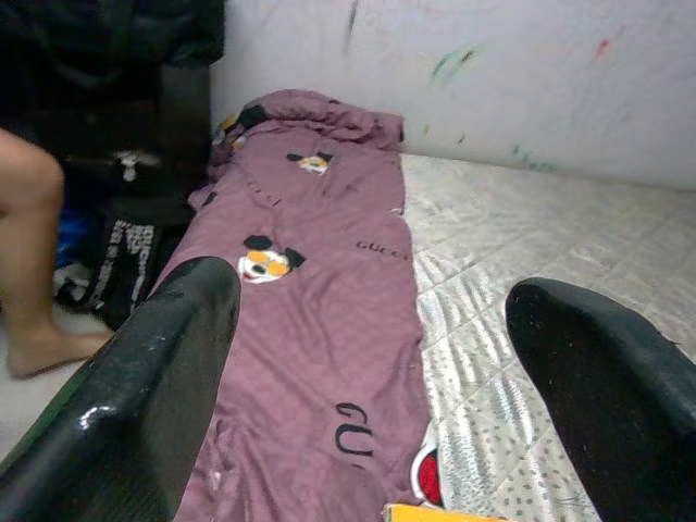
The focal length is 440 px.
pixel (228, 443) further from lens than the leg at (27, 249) No
